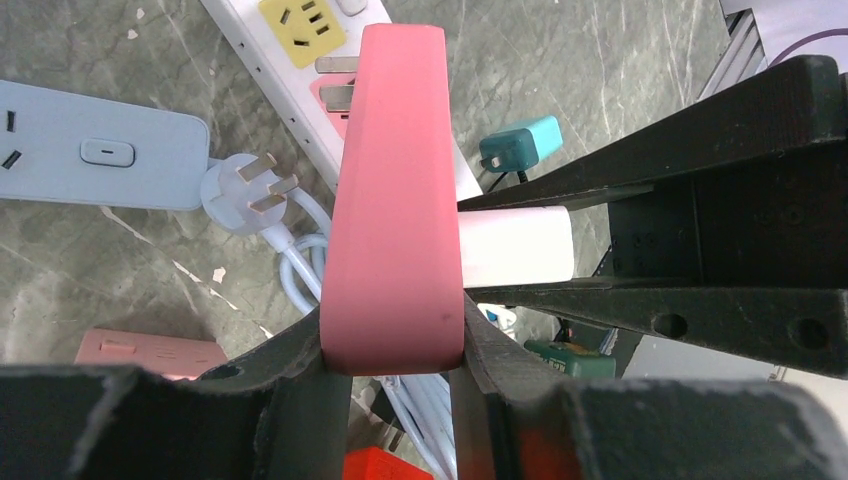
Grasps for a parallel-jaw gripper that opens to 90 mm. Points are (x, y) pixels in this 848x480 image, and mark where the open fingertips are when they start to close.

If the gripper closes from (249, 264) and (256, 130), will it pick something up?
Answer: Yes

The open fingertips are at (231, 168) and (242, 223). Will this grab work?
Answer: No

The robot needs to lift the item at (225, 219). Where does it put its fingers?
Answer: [[228, 136], [245, 253]]

